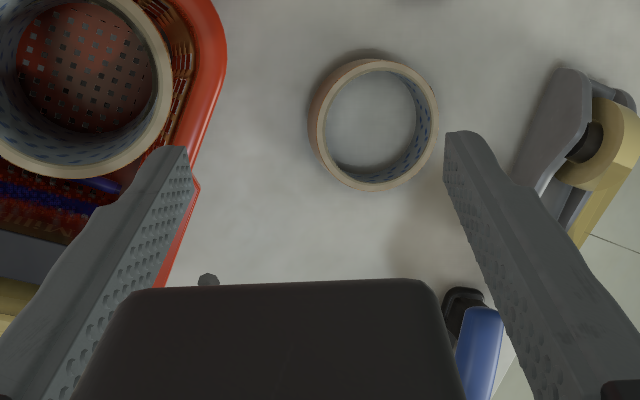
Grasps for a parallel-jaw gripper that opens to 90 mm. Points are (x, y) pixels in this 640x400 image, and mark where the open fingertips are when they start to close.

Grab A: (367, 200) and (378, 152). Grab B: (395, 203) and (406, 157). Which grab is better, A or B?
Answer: A

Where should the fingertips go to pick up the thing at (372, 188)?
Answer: [[384, 91], [403, 49]]

